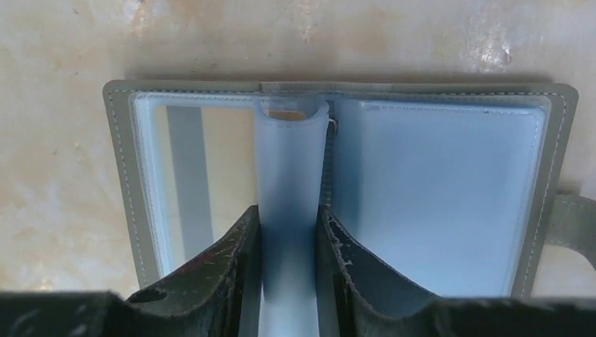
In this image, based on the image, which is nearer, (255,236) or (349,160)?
(255,236)

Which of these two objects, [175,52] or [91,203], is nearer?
[175,52]

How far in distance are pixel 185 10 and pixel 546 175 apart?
0.461 ft

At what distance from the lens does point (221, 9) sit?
145 millimetres

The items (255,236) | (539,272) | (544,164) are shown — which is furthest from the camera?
(539,272)

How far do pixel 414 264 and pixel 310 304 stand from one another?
48 millimetres

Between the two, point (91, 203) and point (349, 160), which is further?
point (91, 203)

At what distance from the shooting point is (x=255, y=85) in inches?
6.00

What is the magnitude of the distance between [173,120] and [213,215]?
0.137ft

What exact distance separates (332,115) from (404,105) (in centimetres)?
2.5

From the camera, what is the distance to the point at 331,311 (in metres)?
0.103

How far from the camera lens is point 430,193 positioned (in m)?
0.149

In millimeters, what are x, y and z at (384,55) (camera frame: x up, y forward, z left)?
(39, 143, -30)

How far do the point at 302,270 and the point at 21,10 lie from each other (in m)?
0.142

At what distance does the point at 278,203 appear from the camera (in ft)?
0.404

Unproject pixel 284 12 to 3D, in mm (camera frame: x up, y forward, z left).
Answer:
(54, 142, 4)

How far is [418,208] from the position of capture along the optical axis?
0.152 m

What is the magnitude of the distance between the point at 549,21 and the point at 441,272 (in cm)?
9.7

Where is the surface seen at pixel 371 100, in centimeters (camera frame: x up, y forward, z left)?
(2.4, 14.4, -2.6)

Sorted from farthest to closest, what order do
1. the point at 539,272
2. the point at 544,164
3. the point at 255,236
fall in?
the point at 539,272, the point at 544,164, the point at 255,236

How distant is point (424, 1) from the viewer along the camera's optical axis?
135mm

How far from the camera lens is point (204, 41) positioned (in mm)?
149

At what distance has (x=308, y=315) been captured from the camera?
0.458 ft
